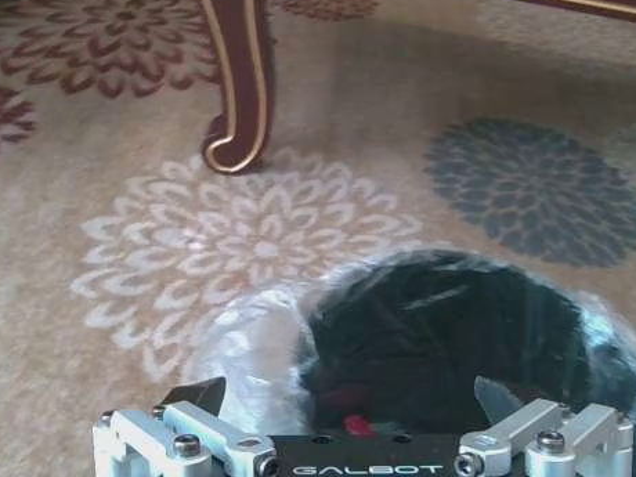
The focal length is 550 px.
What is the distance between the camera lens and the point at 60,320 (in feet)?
1.888

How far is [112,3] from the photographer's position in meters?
1.108

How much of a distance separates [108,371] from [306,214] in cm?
32.9

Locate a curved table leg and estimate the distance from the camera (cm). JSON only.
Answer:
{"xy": [239, 78], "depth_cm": 68.4}

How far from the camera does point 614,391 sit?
322mm

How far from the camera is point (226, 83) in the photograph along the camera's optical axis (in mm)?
697

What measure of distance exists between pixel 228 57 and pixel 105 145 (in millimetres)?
251

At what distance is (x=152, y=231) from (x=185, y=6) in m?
0.670

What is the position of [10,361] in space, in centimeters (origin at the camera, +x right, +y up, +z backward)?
(-30.4, -12.2, -53.3)

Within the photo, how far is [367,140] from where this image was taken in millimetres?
896

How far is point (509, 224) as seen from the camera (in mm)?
797

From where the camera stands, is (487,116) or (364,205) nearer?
(364,205)

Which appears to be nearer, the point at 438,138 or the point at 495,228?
the point at 495,228

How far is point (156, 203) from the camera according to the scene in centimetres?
72.3

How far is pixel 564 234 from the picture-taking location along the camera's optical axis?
0.799 meters

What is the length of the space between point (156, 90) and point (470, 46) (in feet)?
2.298

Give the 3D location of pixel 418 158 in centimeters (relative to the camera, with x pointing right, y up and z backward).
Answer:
(16.1, 12.8, -88.1)

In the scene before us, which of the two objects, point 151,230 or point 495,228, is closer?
point 151,230
